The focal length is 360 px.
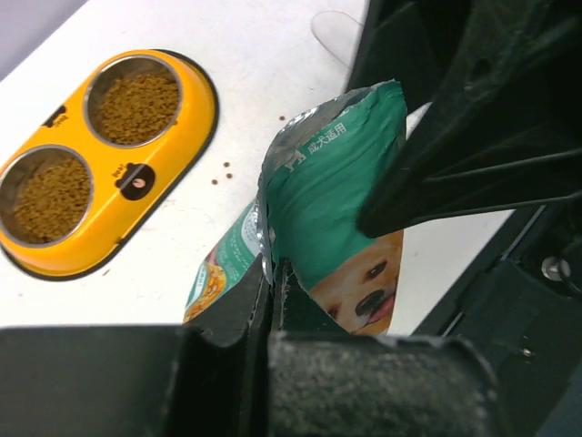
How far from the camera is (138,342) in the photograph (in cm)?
3.3

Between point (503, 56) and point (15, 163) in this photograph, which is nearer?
point (503, 56)

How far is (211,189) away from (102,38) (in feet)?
1.028

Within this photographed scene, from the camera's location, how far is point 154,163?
0.464m

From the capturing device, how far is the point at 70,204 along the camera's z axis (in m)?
0.461

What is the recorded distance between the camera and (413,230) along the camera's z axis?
0.458 meters

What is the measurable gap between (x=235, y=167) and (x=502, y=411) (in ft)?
1.580

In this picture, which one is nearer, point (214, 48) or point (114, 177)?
point (114, 177)

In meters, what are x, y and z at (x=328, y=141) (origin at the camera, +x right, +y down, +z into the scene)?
(0.015, -0.030, 0.133)

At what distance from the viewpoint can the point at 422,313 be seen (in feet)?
1.436

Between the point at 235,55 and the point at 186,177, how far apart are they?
0.198m

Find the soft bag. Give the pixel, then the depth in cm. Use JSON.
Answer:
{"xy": [336, 192], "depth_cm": 14.5}

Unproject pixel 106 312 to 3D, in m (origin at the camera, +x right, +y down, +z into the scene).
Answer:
(-0.241, 0.119, 0.469)

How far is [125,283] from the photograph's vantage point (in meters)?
0.475

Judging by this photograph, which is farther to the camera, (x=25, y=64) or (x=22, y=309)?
(x=25, y=64)

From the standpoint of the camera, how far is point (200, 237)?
0.479m

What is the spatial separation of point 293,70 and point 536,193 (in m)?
0.450

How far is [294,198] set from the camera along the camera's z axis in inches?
5.50
